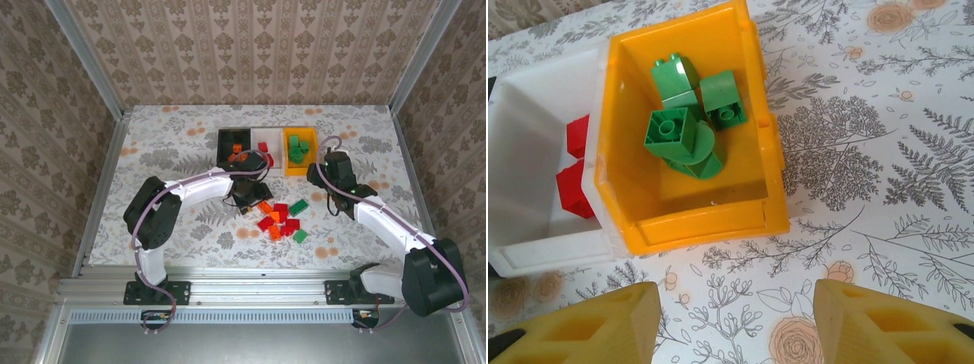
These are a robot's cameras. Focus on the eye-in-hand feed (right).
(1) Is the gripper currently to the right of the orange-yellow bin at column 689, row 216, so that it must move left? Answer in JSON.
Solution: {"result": true}
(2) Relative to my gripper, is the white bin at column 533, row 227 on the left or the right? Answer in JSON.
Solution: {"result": "left"}
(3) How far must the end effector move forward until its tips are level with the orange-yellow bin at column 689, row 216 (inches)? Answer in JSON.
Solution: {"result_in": 4.2}
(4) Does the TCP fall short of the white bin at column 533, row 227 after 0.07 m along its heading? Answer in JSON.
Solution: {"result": true}
